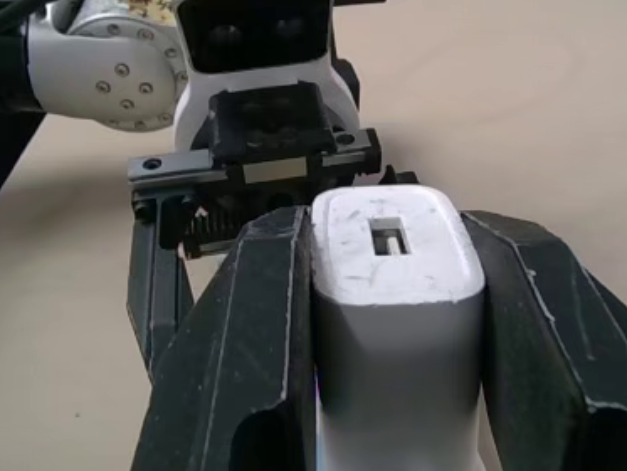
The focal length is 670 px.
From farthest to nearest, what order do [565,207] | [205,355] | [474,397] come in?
[565,207] → [474,397] → [205,355]

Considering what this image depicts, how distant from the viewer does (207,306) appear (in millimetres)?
70

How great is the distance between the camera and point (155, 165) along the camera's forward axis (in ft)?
0.653

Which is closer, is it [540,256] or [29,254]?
[540,256]

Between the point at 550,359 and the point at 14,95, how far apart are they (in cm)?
27.5

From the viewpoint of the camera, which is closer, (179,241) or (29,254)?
(179,241)

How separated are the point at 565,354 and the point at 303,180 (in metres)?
0.142

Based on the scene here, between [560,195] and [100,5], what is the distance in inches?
7.95

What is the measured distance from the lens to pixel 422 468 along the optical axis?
0.093 meters

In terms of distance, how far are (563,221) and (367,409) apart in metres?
0.184

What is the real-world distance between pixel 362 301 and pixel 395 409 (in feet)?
0.057

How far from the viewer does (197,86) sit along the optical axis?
20.3 cm

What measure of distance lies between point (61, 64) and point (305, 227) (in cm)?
22.1

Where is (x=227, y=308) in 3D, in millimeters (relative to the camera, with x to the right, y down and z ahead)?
(-9, 7, 69)

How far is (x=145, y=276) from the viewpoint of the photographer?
0.192 meters

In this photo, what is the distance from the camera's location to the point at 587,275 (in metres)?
0.071

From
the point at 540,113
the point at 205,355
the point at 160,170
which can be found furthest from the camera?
the point at 540,113

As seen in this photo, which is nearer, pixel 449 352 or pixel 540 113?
pixel 449 352

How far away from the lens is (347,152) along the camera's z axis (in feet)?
0.651

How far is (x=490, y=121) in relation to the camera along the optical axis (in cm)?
33.0

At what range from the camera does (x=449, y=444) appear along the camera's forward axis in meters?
0.092

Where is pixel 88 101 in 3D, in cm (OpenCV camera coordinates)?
(-9.7, -5.7, 28.3)

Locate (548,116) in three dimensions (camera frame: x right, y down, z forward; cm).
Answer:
(11.9, -6.0, 32.8)
